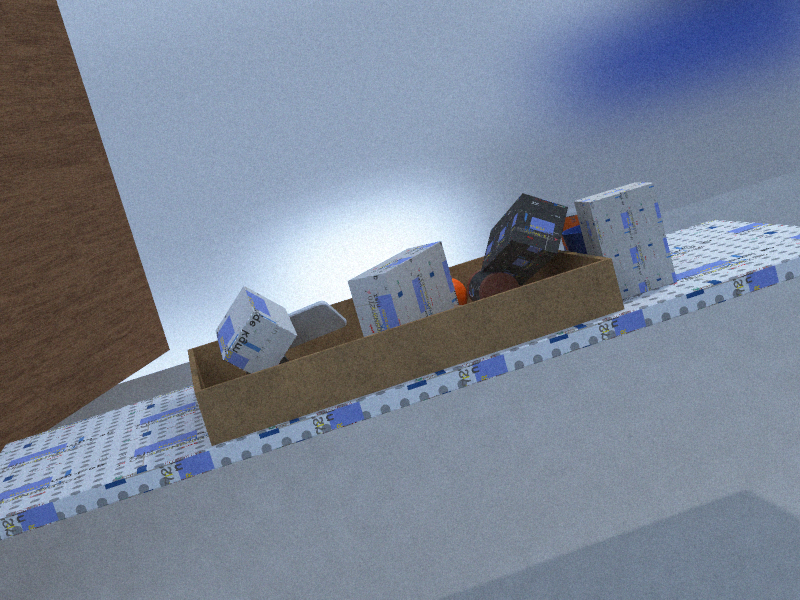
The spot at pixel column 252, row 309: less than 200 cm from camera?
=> yes
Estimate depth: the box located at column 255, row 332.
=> 155 cm
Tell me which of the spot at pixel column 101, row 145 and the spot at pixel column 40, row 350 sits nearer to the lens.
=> the spot at pixel column 40, row 350
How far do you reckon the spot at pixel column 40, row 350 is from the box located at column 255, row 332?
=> 418 cm
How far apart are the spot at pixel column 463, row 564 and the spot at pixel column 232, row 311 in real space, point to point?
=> 104 cm
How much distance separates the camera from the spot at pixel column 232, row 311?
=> 162 cm
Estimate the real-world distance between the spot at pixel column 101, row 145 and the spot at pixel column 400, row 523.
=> 440 cm
